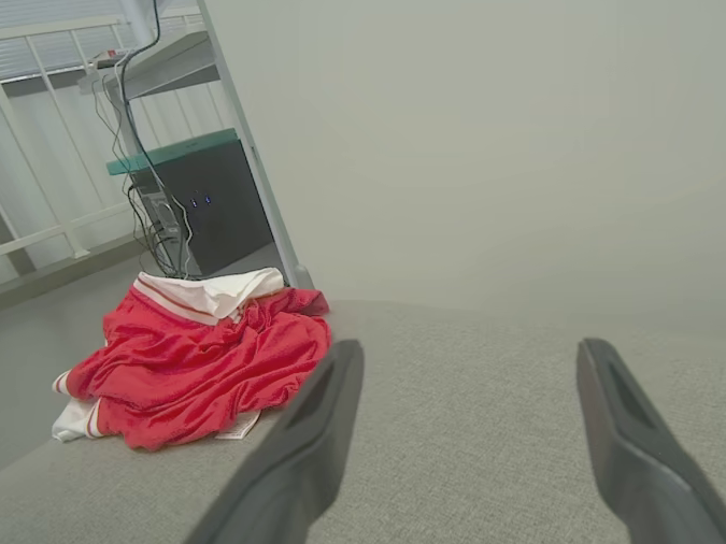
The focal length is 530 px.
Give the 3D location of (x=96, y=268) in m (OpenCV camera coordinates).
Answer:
(-1.194, -0.009, 2.668)

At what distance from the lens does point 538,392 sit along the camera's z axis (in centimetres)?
33.0

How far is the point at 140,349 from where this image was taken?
0.512 metres

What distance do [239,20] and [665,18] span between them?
29.22 inches

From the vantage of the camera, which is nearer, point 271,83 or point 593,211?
point 593,211

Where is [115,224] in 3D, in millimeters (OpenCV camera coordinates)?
(-1168, -222, 2819)

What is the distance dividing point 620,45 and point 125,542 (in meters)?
0.646

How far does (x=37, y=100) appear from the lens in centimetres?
260.7

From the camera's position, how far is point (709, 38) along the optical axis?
0.507m

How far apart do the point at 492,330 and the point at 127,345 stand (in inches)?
13.47

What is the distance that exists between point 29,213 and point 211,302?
8.074ft

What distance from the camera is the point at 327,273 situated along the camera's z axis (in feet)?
3.805

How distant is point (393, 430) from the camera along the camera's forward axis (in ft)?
1.102

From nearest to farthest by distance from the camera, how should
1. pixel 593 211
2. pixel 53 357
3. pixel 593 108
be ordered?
pixel 593 108 < pixel 593 211 < pixel 53 357

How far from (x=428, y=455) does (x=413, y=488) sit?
26mm

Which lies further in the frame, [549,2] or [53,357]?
[53,357]

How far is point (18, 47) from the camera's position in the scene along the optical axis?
2541mm

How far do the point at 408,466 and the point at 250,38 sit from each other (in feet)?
3.014

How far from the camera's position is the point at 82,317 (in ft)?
7.809

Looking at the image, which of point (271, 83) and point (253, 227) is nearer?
point (271, 83)

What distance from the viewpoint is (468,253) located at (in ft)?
2.820

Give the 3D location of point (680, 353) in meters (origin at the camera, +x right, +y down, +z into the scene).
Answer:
(0.221, 0.056, 0.336)

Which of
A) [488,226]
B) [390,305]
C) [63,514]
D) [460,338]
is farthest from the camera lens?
[488,226]
